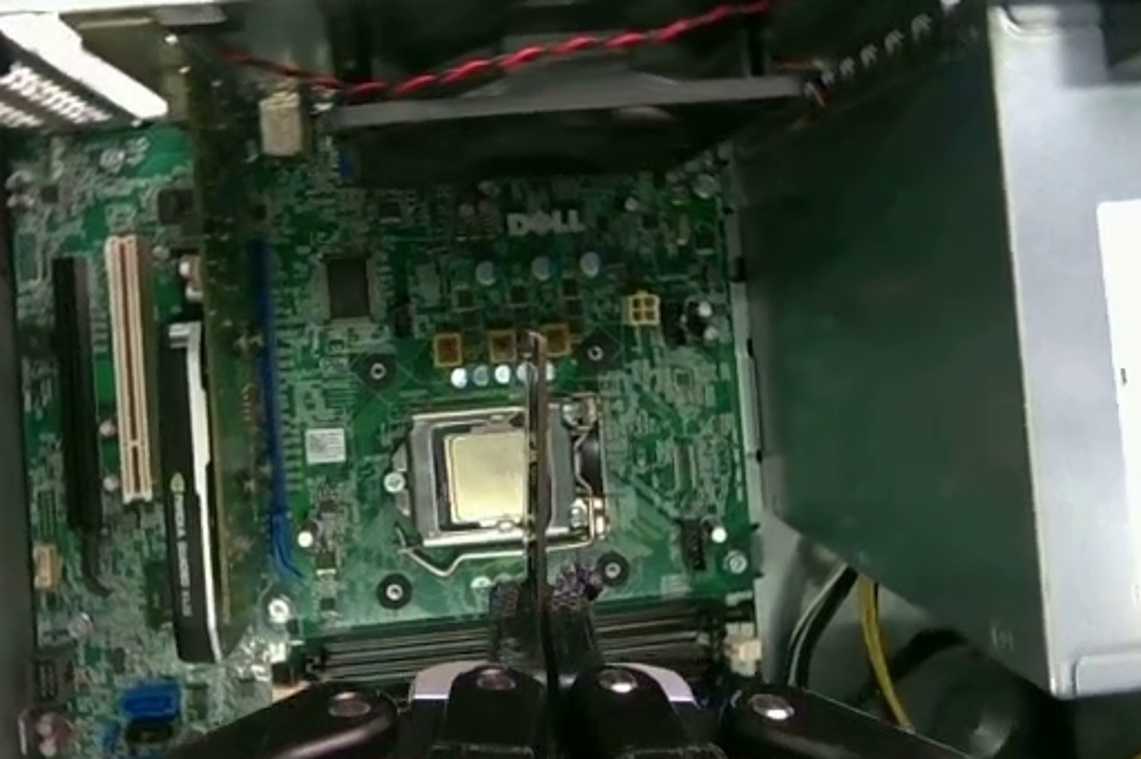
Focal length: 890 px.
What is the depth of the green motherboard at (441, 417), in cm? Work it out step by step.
True size: about 24.2 cm
Edge pixels: (27, 447), (736, 396)
Apparent size = sqrt((736 - 27)^2 + (447 - 396)^2) = 711 px
Depth = focal length * true size / apparent size = 890 * 24.2 / 711 = 30.3 cm
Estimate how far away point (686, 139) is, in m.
0.22
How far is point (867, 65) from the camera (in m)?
0.22
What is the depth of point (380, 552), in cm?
30.1
